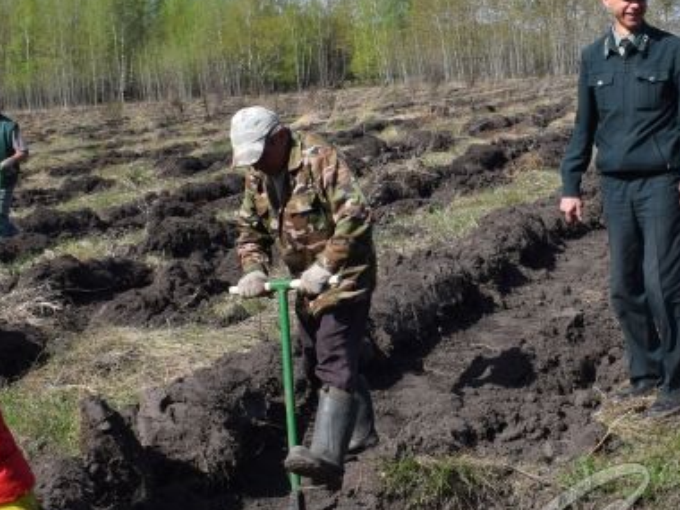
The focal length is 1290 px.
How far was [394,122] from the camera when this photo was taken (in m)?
30.0

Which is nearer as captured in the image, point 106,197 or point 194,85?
point 106,197

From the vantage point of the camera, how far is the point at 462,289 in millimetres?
9406

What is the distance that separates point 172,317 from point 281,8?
220 ft

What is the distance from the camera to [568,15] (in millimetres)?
69834

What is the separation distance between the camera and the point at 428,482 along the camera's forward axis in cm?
532

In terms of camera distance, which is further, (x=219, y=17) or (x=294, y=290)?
(x=219, y=17)

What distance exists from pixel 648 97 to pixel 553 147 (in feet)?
42.3

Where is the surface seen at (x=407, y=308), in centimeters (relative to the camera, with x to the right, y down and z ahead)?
(45, 36, 864)

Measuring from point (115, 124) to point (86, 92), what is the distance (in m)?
35.0

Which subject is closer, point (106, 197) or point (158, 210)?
point (158, 210)

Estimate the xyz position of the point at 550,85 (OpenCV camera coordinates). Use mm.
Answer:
(8511, -6886, 51500)

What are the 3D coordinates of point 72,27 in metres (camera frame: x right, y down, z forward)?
(-15.02, -12.89, 74.43)

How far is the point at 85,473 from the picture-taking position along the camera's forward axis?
5.77 m

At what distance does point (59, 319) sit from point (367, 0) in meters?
70.5

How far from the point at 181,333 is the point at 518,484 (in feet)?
13.7

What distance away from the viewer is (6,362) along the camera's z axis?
8.79 meters

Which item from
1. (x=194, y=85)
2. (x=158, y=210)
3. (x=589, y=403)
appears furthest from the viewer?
(x=194, y=85)

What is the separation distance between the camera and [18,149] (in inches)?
485

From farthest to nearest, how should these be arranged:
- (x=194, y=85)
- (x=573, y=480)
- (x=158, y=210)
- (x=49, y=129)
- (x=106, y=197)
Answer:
(x=194, y=85) → (x=49, y=129) → (x=106, y=197) → (x=158, y=210) → (x=573, y=480)

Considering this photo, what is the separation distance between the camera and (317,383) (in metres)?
6.89

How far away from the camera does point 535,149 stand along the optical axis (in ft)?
62.1

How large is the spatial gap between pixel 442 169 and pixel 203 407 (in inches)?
447
